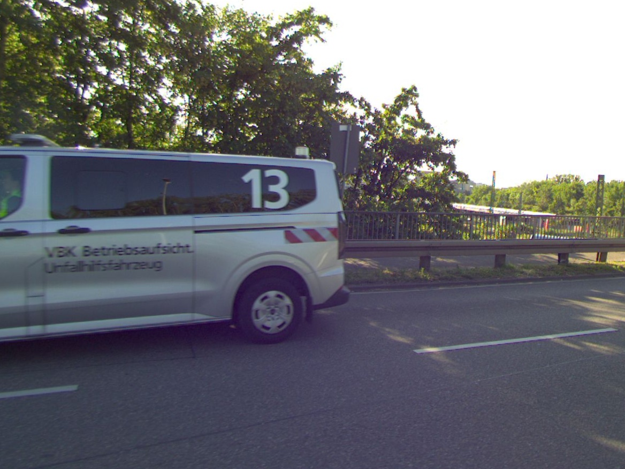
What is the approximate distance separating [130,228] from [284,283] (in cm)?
160

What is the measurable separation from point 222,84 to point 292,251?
822cm

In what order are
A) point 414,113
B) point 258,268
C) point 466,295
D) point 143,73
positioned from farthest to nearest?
point 414,113 > point 143,73 > point 466,295 > point 258,268

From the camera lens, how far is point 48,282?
5.07 metres

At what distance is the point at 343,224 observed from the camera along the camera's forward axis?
5980 mm

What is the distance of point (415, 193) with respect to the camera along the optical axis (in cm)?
1669

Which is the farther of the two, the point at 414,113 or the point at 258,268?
the point at 414,113

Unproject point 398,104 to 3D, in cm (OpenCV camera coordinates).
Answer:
(297, -431, 1773)

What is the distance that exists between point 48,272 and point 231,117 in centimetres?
864

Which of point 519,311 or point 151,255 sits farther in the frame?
point 519,311

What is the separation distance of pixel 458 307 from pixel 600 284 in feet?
13.6

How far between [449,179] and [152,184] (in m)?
15.5

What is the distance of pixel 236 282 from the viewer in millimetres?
5563

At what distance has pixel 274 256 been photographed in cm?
567

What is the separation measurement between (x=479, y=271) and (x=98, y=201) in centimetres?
763

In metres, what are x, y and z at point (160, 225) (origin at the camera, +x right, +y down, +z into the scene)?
(-1.45, -0.09, 5.32)

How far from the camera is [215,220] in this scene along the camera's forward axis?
548 cm

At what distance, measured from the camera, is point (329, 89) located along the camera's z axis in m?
13.2

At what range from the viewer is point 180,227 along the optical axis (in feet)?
17.5

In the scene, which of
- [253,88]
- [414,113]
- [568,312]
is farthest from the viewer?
[414,113]

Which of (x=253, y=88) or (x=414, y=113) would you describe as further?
(x=414, y=113)

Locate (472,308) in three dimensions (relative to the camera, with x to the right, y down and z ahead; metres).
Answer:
(2.31, 1.02, 7.40)

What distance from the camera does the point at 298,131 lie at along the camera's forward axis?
504 inches
